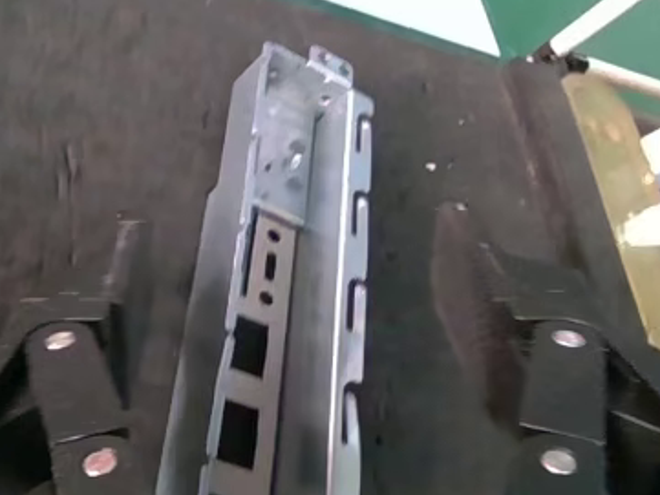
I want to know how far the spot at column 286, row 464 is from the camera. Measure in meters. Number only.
0.165
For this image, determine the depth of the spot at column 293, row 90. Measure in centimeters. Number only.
20.5
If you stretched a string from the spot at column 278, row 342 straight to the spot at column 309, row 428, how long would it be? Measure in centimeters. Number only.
2.2
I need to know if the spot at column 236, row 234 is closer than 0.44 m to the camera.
yes
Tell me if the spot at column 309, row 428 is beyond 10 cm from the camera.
yes
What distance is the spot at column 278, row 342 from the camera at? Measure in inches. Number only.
7.0
